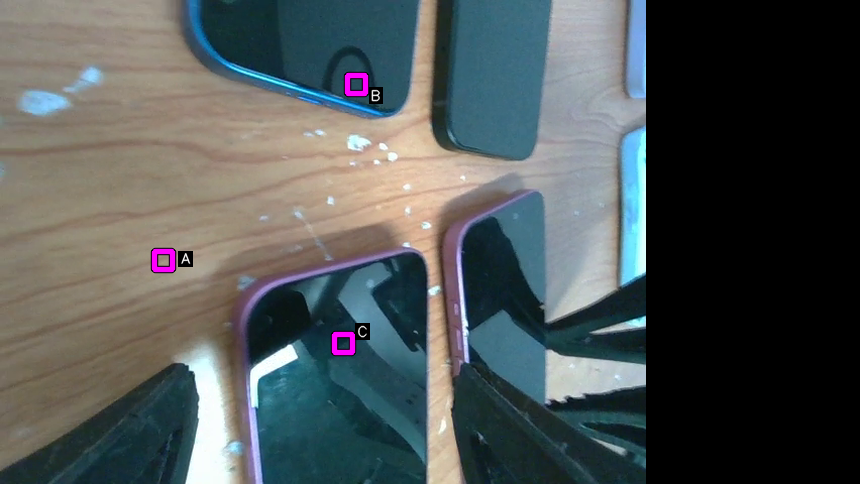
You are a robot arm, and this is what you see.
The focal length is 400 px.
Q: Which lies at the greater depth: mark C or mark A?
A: Mark C.
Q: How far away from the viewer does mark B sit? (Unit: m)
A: 0.114 metres.
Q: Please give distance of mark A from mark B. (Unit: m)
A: 0.072 metres.
